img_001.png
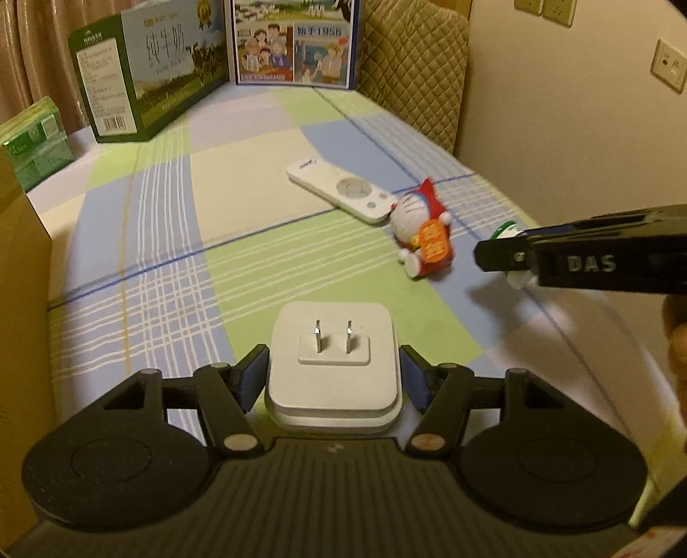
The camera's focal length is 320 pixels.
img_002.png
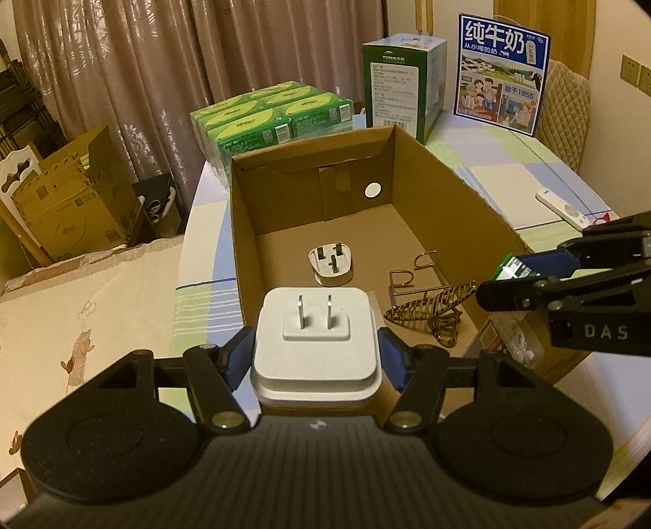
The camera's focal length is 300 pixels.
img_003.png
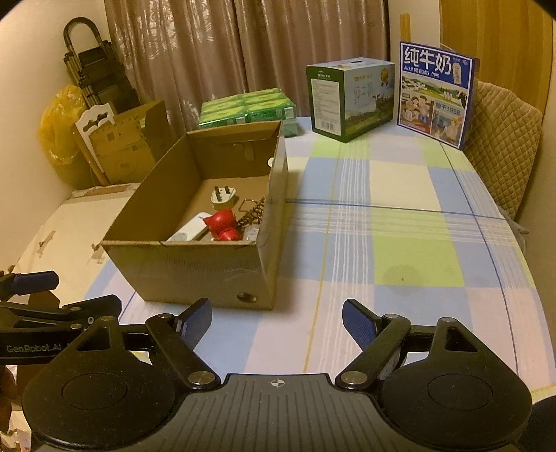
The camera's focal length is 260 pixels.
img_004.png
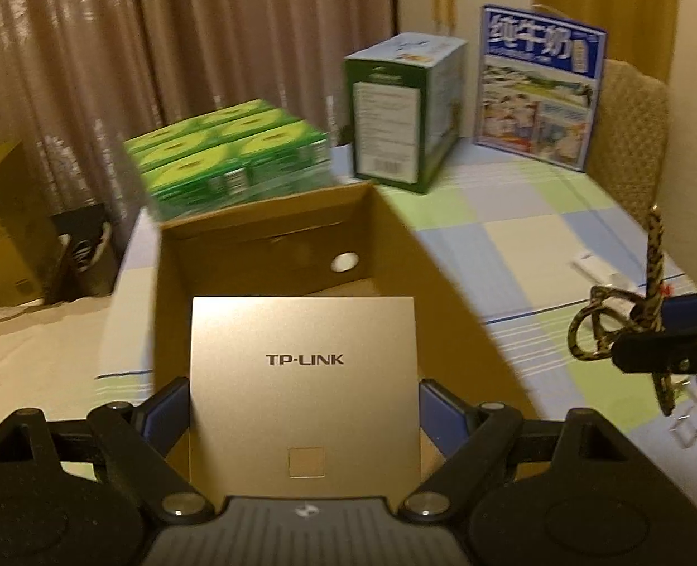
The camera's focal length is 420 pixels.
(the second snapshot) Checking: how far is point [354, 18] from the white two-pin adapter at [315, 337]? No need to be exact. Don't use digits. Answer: Sixty-one inches
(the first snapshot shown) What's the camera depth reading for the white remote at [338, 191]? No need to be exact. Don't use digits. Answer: Eleven inches
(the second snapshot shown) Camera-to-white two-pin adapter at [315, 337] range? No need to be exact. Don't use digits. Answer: Five inches
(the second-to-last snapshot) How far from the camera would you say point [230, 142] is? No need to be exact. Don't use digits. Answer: Twenty inches
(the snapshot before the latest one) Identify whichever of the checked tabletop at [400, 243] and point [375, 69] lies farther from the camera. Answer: Point [375, 69]
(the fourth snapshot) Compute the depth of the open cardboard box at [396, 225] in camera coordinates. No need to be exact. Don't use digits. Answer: Fourteen inches
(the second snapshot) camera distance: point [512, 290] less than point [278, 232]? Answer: Yes
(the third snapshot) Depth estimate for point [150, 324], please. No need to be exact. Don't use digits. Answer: Three inches
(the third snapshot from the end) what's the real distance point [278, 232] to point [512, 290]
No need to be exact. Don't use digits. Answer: Thirteen inches
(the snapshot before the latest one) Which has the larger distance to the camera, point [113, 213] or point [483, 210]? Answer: Point [113, 213]
